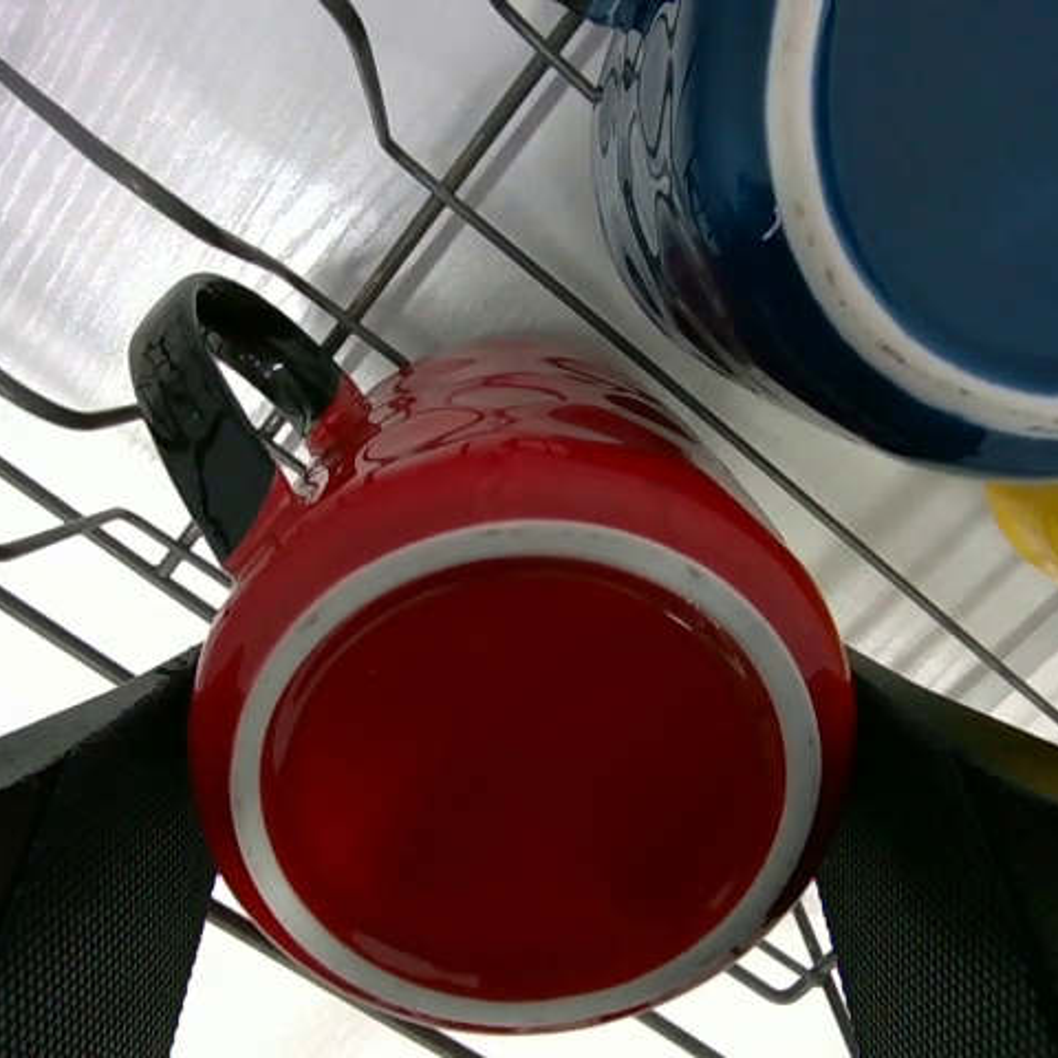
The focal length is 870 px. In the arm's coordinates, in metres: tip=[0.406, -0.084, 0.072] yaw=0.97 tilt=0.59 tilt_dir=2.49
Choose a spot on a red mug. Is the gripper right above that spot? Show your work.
Red mug: at (521, 706)
Going straight down, the gripper lands at: (508, 640)
Gap right in the image ≈ 0.000 m
Gap up in the image ≈ 0.012 m, after correcting for the viewing angle (in raw pixels, the point is below the landing spot)
Image right, in the arm's axes = (cos(yaw), sin(yaw)) = (cos(0.97), sin(0.97)) = (0.565, 0.825)
Image up, in the arm's axes = (-sin(yaw), cos(yaw)) = (-0.825, 0.565)
Move = gap right * image right + gap up * image up = 0.000 * (0.565, 0.825) + 0.012 * (-0.825, 0.565) = (-0.010, 0.007) m
Target = tip + move = (0.406, -0.084) + (-0.010, 0.007) = (0.396, -0.077) m
Distance to move = sqrt((-0.010)^2 + 0.007^2) = 0.012 m
Lined up (within 0.02 m)? 0.012 < 0.02, so yes
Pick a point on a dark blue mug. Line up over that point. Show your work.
Dark blue mug: at (918, 219)
Going straight down, the gripper lands at: (508, 640)
Gap right in the image ≈ 0.039 m
Gap up in the image ≈ 0.065 m
Image right, in the arm's axes = (cos(yaw), sin(yaw)) = (cos(0.97), sin(0.97)) = (0.565, 0.825)
Image up, in the arm's axes = (-sin(yaw), cos(yaw)) = (-0.825, 0.565)
Move = gap right * image right + gap up * image up = 0.039 * (0.565, 0.825) + 0.065 * (-0.825, 0.565) = (-0.032, 0.069) m
Target = tip + move = (0.406, -0.084) + (-0.032, 0.069) = (0.374, -0.015) m
Distance to move = sqrt((-0.032)^2 + 0.069^2) = 0.076 m
Already lined up (within 0.02 m)? 0.076 >= 0.02, so no
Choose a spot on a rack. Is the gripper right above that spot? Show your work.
Rack: at (785, 970)
Going straight down, the gripper lands at: (508, 640)
Gap right in the image ≈ 0.082 m
Gap up in the image ≈ -0.133 m
Image right, in the arm's axes = (cos(yaw), sin(yaw)) = (cos(0.97), sin(0.97)) = (0.565, 0.825)
Image up, in the arm's axes = (-sin(yaw), cos(yaw)) = (-0.825, 0.565)
Move = gap right * image right + gap up * image up = 0.082 * (0.565, 0.825) + (-0.133) * (-0.825, 0.565) = (0.156, -0.007) m
Target = tip + move = (0.406, -0.084) + (0.156, -0.007) = (0.562, -0.091) m
Distance to move = sqrt(0.156^2 + (-0.007)^2) = 0.156 m
Lined up (within 0.02 m)? 0.156 >= 0.02, so no
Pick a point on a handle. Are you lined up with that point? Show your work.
Handle: at (219, 494)
Going straight down, the gripper lands at: (508, 640)
Gap right in the image ≈ -0.038 m
Gap up in the image ≈ 0.034 m
Image right, in the arm's axes = (cos(yaw), sin(yaw)) = (cos(0.97), sin(0.97)) = (0.565, 0.825)
Image up, in the arm's axes = (-sin(yaw), cos(yaw)) = (-0.825, 0.565)
Move = gap right * image right + gap up * image up = -0.038 * (0.565, 0.825) + 0.034 * (-0.825, 0.565) = (-0.050, -0.012) m
Target = tip + move = (0.406, -0.084) + (-0.050, -0.012) = (0.356, -0.096) m
Distance to move = sqrt((-0.050)^2 + (-0.012)^2) = 0.051 m
Lined up (within 0.02 m)? 0.051 >= 0.02, so no
